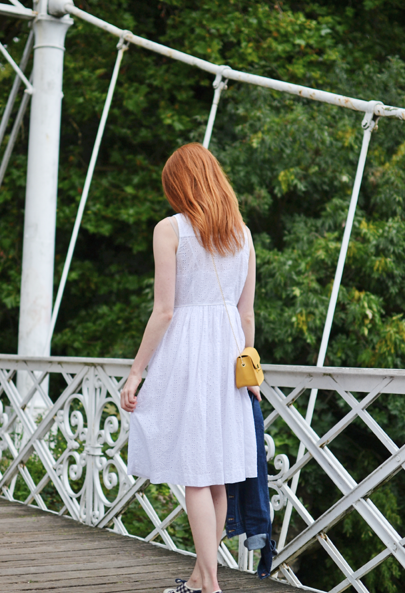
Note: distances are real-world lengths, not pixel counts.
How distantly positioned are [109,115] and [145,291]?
2.57m

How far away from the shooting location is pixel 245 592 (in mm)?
2495

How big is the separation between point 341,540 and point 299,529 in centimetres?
43

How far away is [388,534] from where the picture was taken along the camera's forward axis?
220cm

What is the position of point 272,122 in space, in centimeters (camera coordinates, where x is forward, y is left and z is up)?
(658, -59, 148)

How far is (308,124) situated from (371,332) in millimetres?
1836

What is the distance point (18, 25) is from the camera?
8673 millimetres

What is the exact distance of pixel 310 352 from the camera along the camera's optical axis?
6390 mm

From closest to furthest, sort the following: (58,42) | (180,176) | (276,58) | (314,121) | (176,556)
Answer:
(180,176), (176,556), (58,42), (314,121), (276,58)

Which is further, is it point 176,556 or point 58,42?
point 58,42

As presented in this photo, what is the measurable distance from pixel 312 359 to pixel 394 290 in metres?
0.85

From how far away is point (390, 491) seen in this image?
5.90 meters

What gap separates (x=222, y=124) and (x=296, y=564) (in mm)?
4250

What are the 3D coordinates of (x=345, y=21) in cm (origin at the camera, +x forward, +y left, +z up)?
(828, -153, 294)

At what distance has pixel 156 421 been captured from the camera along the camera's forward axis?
2293mm

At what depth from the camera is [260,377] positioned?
7.44 ft

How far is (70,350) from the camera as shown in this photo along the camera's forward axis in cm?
825

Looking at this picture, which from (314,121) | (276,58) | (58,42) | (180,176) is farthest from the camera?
(276,58)

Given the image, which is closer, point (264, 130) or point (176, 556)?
point (176, 556)

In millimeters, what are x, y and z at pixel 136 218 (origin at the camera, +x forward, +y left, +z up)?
(7851, 666, 791)

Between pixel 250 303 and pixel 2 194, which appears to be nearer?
pixel 250 303

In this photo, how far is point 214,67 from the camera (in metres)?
4.25

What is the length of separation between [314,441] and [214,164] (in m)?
0.94
